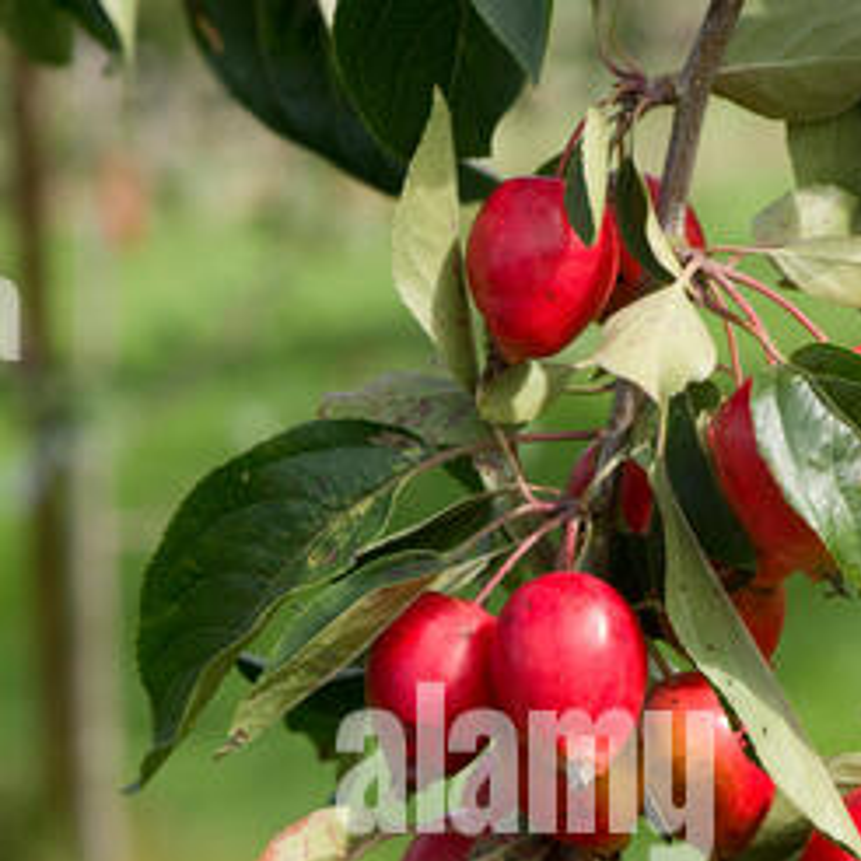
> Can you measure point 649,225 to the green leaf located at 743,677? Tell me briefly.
Approximately 0.089 metres.
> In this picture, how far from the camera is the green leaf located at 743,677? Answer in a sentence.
That's 0.671 metres.
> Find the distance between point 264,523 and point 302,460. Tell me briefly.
Roughly 0.015 metres in a straight line.
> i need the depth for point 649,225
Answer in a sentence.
It's 0.684 metres away.
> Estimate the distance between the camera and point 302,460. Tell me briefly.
About 0.719 metres.
